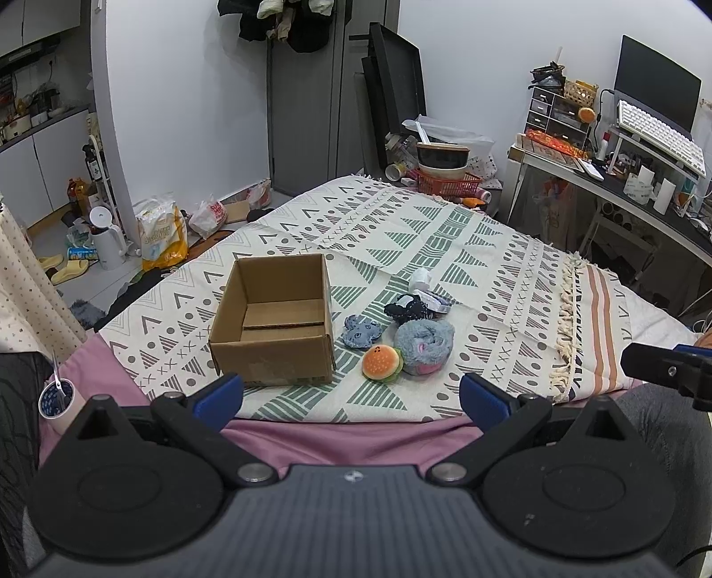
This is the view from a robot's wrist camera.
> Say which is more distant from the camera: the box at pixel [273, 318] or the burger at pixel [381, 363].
I think the box.
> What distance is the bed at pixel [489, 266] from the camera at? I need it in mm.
Around 662 mm.
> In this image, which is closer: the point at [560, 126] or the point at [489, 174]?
The point at [560, 126] sits closer.
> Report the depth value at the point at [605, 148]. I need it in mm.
Looks like 769 mm.
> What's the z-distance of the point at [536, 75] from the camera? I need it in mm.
Depth: 802 mm.
